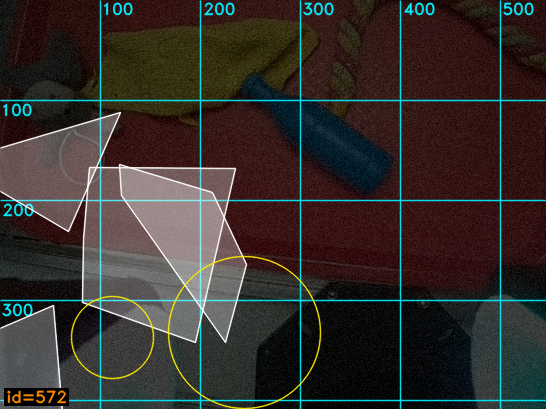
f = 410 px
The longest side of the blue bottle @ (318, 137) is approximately 11.4cm.
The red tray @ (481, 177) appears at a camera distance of 28.5cm.
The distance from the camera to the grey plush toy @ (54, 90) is 26.9cm.
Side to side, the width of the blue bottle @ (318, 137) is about 3.1cm.
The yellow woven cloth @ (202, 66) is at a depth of 27.3cm.
